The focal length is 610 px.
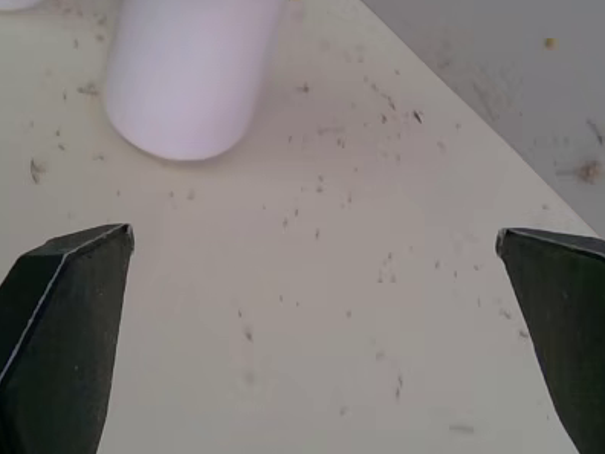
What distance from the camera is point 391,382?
31.3cm

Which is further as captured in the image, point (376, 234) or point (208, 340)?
point (376, 234)

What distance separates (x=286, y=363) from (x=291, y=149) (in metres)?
0.13

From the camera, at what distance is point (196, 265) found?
300 millimetres

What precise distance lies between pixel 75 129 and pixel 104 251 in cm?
24.4

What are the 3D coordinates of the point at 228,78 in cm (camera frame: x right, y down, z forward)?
(-3.4, -6.8, 27.3)

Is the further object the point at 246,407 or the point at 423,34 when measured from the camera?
the point at 423,34

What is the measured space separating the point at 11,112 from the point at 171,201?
0.307 feet

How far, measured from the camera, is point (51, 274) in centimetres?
7.2

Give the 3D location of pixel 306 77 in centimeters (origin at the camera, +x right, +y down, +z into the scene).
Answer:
(0.2, -10.0, 39.6)

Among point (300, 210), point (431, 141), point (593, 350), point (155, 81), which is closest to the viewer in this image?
point (593, 350)

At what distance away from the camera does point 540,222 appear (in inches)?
16.51

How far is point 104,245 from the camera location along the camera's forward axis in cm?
8.8

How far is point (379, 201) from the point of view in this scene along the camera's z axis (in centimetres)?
36.9

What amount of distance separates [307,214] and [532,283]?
24.7cm

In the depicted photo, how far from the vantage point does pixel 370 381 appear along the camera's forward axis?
30.8cm

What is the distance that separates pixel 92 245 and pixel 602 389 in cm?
7.1

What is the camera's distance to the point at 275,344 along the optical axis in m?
0.30

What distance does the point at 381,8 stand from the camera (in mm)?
468

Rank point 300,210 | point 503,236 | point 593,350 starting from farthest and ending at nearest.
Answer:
point 300,210, point 503,236, point 593,350

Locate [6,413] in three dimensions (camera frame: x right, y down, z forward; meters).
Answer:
(-0.029, 0.019, 0.060)

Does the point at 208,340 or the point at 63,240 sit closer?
the point at 63,240

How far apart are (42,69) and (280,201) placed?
0.490 feet
